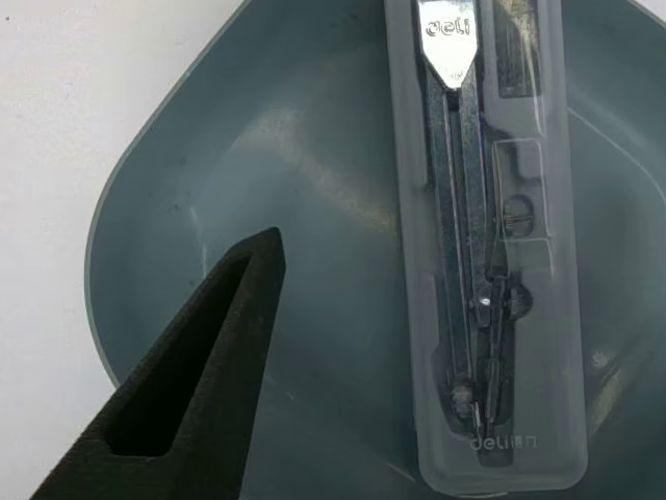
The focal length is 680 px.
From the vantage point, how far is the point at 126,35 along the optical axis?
17.6 centimetres

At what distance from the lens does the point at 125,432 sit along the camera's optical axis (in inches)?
3.21

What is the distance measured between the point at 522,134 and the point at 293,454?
0.09 meters

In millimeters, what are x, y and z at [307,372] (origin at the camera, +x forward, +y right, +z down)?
(156, -5, 28)

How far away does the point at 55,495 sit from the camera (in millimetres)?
71

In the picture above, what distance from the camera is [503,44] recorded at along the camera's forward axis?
138 mm

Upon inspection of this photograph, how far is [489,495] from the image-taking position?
0.14 m

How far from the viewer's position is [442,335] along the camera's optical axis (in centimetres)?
14.1

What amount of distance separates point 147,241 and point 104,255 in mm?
10

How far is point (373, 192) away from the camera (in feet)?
0.53

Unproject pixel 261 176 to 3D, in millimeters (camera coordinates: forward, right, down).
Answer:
(163, -16, -17)

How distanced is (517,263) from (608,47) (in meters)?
0.06

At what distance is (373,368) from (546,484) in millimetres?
46

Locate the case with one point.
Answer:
(487,210)

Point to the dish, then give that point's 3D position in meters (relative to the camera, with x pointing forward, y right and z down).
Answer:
[194,210], at (0.161, -0.031, -0.009)

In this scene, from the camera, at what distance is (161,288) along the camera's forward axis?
15.4 cm

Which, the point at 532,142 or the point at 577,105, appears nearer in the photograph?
the point at 532,142

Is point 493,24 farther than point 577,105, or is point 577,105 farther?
point 577,105
